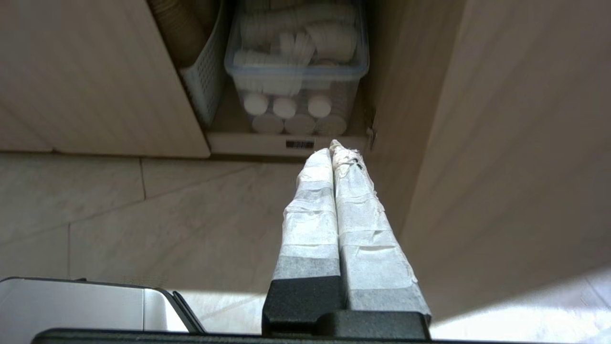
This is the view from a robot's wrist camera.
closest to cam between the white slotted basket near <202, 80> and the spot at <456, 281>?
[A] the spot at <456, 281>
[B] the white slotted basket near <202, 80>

A

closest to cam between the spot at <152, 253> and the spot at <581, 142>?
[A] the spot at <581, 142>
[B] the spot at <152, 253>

A

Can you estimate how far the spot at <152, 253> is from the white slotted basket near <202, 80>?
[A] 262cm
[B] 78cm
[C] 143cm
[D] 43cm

D

